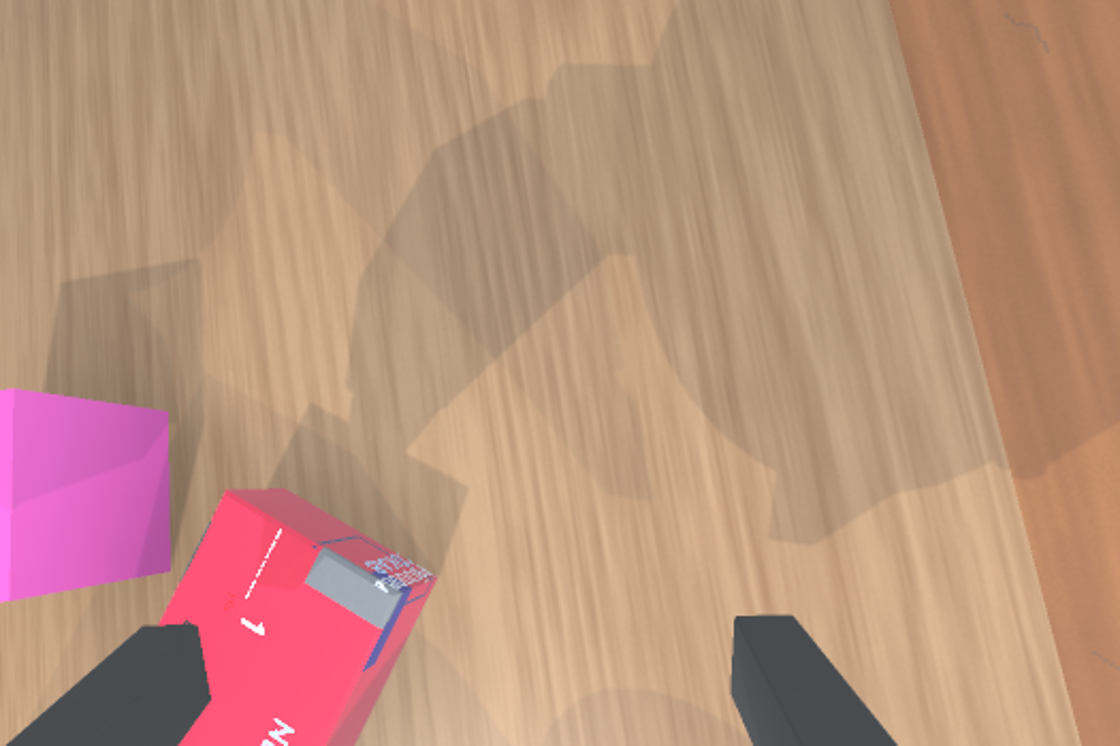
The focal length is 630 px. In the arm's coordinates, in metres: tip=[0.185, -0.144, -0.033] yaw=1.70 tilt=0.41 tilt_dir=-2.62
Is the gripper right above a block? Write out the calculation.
Block: pixel (3, 499)
Spot straight below the gripper: (512, 614)
Gap right in the picture: about -0.084 m
Gap up in the picture: about 0.026 m
Picture right, in the arm's axes = (cos(yaw), sin(yaw)) = (cos(1.70), sin(1.70)) = (-0.129, 0.992)
Picture up, in the arm's axes = (-sin(yaw), cos(yaw)) = (-0.992, -0.129)
Move = gap right * picture right + gap up * picture up = -0.084 * (-0.129, 0.992) + 0.026 * (-0.992, -0.129) = (-0.015, -0.087) m
Goal = tip + move = (0.185, -0.144) + (-0.015, -0.087) = (0.170, -0.231) m
Length of the move = sqrt((-0.015)^2 + (-0.087)^2) = 0.088 m
Lined up (within 0.02 m)? 0.088 >= 0.02, so no
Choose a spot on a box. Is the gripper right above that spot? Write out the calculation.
Box: pixel (272, 715)
Spot straight below the gripper: (512, 614)
Gap right in the picture: about -0.041 m
Gap up in the picture: about -0.014 m
Picture right, in the arm's axes = (cos(yaw), sin(yaw)) = (cos(1.70), sin(1.70)) = (-0.129, 0.992)
Picture up, in the arm's axes = (-sin(yaw), cos(yaw)) = (-0.992, -0.129)
Move = gap right * picture right + gap up * picture up = -0.041 * (-0.129, 0.992) + (-0.014) * (-0.992, -0.129) = (0.019, -0.039) m
Goal = tip + move = (0.185, -0.144) + (0.019, -0.039) = (0.204, -0.183) m
Length of the move = sqrt(0.019^2 + (-0.039)^2) = 0.043 m
Lined up (within 0.02 m)? 0.043 >= 0.02, so no
